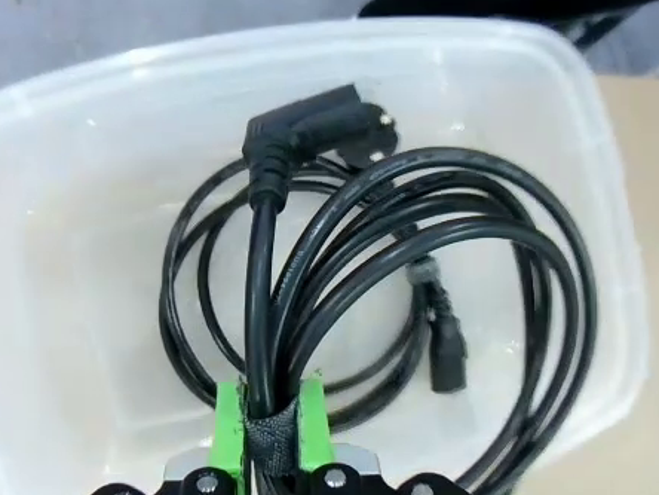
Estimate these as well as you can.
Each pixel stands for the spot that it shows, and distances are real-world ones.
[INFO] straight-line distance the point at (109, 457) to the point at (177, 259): 123 millimetres
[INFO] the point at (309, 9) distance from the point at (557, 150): 1142 millimetres
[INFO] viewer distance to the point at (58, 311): 273 millimetres
